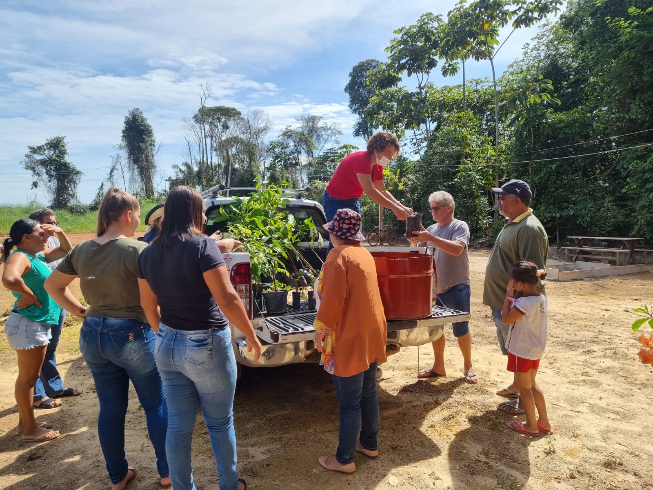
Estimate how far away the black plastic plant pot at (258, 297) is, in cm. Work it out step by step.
Edge pixels: (257, 282), (258, 314)
True size ≈ 27.1 cm
Size in pixels = sqrt((258 - 257)^2 + (314 - 282)^2) = 32 px
Focal length ≈ 430 px
Distance from the camera = focal length * true size / size in pixels = 430 * 27.1 / 32 = 364.2 cm
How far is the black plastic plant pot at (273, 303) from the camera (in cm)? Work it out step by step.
Edge pixels: (262, 293), (287, 293)
True size ≈ 21.1 cm
Size in pixels = 287 - 262 = 25 px
Distance from the camera = focal length * true size / size in pixels = 430 * 21.1 / 25 = 362.9 cm
